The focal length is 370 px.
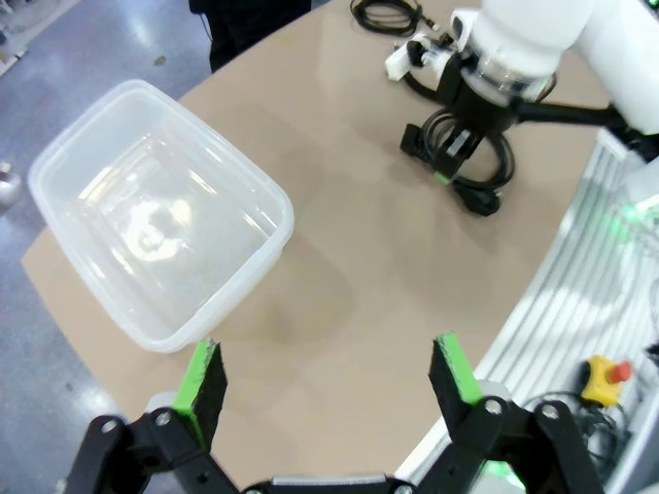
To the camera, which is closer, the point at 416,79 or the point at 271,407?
the point at 271,407

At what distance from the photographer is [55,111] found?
64.91 inches

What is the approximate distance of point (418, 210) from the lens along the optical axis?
0.497 m

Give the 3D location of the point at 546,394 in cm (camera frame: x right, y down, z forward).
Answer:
(39.0, 25.3, 55.5)

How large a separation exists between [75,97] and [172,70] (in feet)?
2.062

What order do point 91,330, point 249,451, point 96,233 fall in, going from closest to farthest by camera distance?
1. point 249,451
2. point 91,330
3. point 96,233

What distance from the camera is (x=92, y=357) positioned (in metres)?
0.411

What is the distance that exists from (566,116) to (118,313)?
463 millimetres

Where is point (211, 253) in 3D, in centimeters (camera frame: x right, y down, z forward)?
(-14.9, 0.0, 46.1)

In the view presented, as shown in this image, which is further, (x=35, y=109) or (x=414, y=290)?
(x=35, y=109)

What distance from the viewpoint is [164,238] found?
46.4 cm

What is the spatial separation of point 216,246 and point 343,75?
1.161 ft

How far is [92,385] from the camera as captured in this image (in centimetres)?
121.4

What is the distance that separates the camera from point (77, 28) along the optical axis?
1.900 metres

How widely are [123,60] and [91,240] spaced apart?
6.486 feet

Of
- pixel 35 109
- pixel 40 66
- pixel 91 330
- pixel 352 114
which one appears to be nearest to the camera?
pixel 91 330

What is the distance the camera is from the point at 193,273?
1.479 ft

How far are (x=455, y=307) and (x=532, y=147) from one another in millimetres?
323

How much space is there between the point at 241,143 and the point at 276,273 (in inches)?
8.15

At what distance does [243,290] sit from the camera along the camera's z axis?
0.424 m

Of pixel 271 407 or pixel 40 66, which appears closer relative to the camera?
pixel 271 407

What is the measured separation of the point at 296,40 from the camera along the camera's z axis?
605 millimetres

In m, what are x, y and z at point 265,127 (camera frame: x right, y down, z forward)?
(-0.095, -0.191, 0.535)
